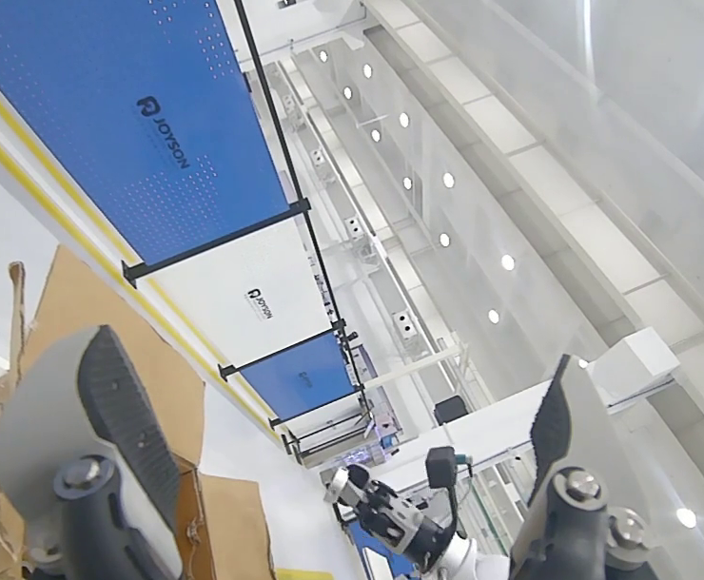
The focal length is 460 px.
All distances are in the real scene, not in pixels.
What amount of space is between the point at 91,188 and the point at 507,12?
18.617ft

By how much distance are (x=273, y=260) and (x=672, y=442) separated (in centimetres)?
511.8

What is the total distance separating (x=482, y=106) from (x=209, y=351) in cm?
507.4

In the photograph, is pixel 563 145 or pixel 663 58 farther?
pixel 563 145

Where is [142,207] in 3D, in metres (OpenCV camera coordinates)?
(-1.105, -0.436, 2.404)

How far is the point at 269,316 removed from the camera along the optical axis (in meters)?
3.39

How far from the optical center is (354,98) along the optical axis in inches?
351.53

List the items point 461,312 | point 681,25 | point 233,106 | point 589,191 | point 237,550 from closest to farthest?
point 237,550, point 233,106, point 681,25, point 589,191, point 461,312

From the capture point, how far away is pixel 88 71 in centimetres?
187.7

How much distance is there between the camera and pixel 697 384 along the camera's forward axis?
441.4cm

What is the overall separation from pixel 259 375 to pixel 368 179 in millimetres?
5452

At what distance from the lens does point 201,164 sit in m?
2.34

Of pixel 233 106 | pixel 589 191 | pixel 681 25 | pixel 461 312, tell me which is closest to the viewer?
pixel 233 106

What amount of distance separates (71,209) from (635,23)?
200.85 inches

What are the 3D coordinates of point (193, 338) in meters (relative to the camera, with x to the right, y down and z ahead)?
(-1.168, 0.358, 3.308)

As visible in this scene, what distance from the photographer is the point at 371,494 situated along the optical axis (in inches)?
22.06

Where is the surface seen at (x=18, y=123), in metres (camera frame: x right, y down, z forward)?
(-1.425, -0.717, 1.927)

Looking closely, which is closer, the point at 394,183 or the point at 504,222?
the point at 504,222

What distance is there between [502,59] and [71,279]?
6951mm

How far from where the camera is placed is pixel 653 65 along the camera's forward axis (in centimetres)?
445.0

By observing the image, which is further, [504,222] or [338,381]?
[504,222]

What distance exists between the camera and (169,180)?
7.686ft

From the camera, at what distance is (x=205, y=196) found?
2.48 metres
